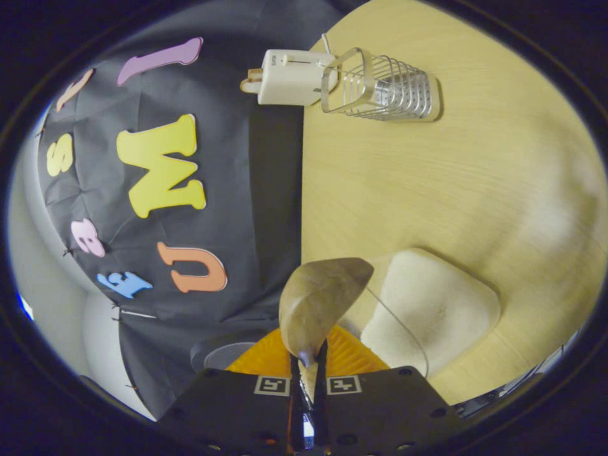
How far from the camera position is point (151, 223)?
60.4 cm

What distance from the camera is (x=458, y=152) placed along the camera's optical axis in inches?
6.68

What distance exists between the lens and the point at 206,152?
0.55 metres

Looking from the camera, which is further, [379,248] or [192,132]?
[192,132]

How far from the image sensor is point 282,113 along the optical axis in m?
0.56

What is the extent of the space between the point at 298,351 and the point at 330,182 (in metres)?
0.46

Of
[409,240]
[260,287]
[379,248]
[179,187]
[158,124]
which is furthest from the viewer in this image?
[260,287]

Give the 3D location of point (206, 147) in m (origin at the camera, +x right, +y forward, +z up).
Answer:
(-0.290, 0.537, 0.281)

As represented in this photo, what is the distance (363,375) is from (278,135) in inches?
26.52

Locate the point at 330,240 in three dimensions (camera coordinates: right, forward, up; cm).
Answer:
(6.9, 53.8, -3.7)

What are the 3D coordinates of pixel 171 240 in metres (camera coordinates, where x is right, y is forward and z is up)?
(-0.493, 0.666, -0.043)

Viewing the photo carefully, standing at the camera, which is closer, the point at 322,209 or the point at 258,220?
the point at 322,209

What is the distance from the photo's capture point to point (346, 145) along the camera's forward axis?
0.40m

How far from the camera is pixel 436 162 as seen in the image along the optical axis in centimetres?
20.7

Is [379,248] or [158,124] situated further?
[158,124]

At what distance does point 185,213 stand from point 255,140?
355 millimetres

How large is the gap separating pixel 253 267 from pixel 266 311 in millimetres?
338

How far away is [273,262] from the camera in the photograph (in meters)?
0.86

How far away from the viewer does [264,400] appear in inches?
1.89

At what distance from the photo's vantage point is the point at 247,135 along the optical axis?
1.837 ft

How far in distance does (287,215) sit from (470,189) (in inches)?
25.21

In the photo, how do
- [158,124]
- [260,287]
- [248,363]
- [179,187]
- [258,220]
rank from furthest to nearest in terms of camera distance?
[260,287] > [258,220] > [179,187] > [158,124] > [248,363]

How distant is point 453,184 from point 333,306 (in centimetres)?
20.7
